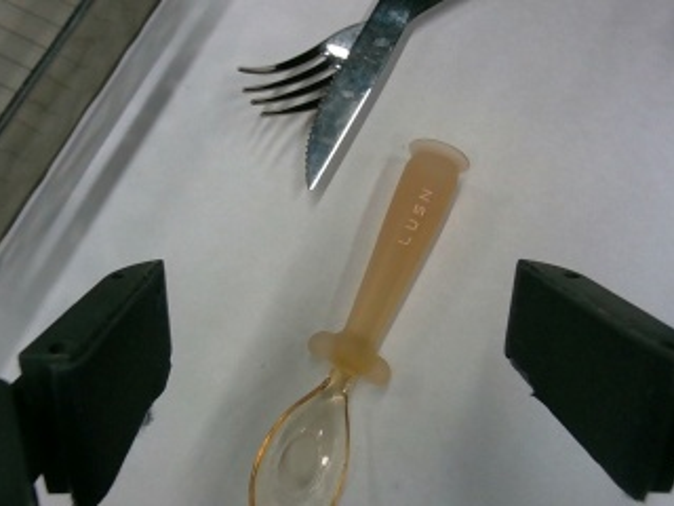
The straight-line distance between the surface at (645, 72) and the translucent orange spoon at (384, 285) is 5.2in.
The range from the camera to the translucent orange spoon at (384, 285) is 5.8in.
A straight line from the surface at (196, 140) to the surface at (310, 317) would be 3.0in long.
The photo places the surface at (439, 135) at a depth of 6.7in.
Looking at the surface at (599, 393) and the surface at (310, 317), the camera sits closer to the surface at (599, 393).
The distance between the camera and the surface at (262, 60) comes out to 6.8in.
